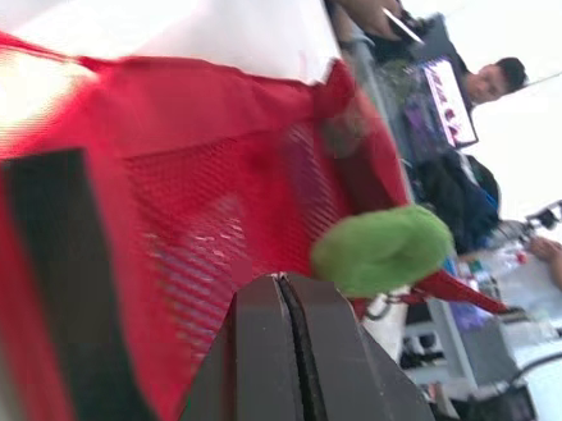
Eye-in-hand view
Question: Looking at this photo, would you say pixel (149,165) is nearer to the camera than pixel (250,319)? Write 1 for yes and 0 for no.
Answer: 0

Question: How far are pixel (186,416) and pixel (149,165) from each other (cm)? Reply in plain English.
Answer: The estimated distance from pixel (149,165) to pixel (186,416) is 9.9cm.

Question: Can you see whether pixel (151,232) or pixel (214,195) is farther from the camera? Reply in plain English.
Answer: Of pixel (151,232) and pixel (214,195), the more distant from the viewpoint is pixel (214,195).

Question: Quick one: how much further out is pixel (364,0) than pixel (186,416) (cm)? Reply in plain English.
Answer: Taking pixel (186,416) as the reference, pixel (364,0) is farther away by 91.2cm.

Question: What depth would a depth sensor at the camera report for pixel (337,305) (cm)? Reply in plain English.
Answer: From the viewpoint of this photo, pixel (337,305) is 7.8cm away.

